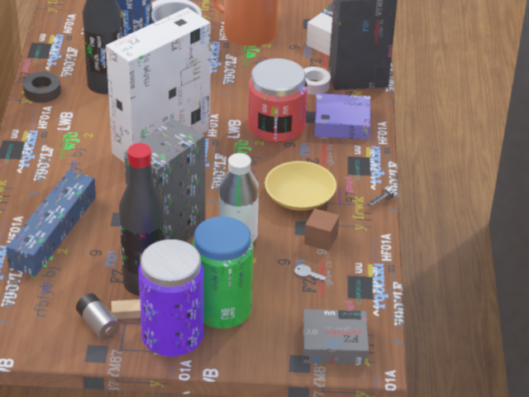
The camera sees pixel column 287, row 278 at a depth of 1.99 meters.
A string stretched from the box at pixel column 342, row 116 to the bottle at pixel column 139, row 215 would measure 0.49 meters.
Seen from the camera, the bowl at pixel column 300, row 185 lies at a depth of 2.13 meters.
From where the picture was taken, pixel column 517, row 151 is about 2.86 meters away.
